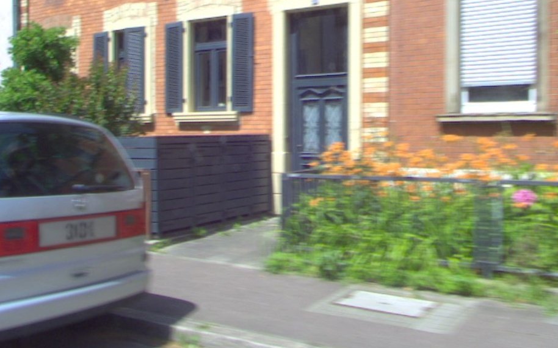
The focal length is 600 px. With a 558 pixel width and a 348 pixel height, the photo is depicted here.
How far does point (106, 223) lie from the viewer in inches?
167

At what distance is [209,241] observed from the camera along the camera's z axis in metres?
8.14

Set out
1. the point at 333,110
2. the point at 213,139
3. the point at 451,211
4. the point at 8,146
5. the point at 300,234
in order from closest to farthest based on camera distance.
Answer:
the point at 8,146, the point at 451,211, the point at 300,234, the point at 213,139, the point at 333,110

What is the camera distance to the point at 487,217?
19.1 feet

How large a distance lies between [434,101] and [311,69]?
2.80m

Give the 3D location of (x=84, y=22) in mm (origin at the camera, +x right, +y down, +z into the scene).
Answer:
(-4074, -3055, 12448)

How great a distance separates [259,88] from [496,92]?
3.81 meters

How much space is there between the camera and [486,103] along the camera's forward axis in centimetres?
847

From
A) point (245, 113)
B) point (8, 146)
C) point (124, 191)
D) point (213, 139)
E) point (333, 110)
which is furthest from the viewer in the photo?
point (245, 113)

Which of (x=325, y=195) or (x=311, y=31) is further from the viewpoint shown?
(x=311, y=31)

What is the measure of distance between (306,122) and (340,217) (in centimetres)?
362

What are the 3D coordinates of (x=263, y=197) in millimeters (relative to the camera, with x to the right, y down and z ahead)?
(-252, 354, 9734)

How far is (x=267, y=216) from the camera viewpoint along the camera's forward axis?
9.87 m

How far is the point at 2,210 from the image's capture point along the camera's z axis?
3627mm

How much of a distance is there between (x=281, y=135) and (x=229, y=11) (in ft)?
7.73

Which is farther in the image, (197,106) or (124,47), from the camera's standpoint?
(124,47)

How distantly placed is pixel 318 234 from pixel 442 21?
3762mm

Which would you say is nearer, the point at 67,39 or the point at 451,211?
the point at 451,211

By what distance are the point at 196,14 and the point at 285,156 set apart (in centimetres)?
310

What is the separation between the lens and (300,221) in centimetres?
676

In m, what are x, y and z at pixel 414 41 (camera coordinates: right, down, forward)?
(1.97, -1.85, 8.56)

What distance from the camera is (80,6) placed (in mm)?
12495

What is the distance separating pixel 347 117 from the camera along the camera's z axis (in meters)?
9.37
